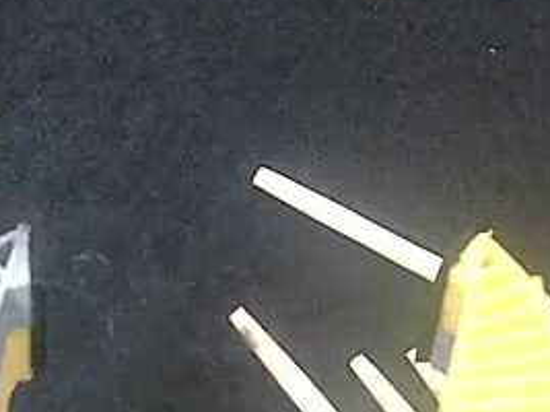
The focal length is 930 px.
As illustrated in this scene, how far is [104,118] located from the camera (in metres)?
0.20

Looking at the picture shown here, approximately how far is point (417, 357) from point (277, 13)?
85mm

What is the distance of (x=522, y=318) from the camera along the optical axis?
0.12 metres

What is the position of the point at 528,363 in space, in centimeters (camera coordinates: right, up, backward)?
(2.8, -1.7, -11.2)

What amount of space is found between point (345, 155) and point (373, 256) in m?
0.02

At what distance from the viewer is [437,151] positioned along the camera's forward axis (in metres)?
0.23

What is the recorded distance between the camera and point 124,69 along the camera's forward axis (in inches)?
8.23

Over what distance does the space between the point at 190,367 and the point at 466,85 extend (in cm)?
9.8

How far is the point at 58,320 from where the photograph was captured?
0.19m

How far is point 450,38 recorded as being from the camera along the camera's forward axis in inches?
9.40

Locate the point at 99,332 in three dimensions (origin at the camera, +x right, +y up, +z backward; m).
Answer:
(-0.036, -0.026, -0.194)

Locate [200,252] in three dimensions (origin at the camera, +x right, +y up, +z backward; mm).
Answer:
(-16, -10, -205)

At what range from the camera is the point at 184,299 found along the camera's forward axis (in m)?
0.20

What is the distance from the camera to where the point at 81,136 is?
0.20 metres

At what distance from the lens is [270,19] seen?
22.4 cm
